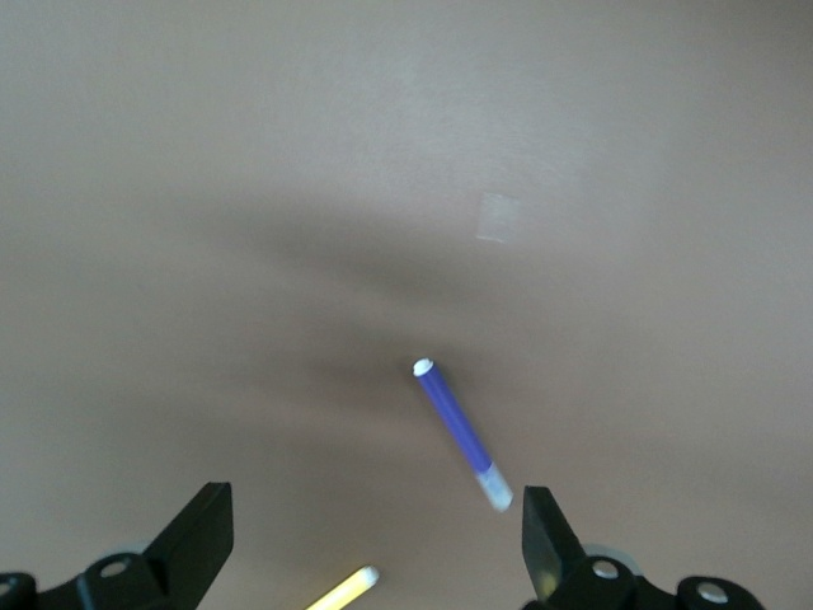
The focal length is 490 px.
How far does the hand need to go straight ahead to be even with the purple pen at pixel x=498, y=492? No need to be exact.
21 centimeters.

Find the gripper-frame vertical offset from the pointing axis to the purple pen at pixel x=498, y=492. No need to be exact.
Down: 10 centimeters.

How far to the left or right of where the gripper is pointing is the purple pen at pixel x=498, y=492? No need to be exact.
Right: 8 centimeters.

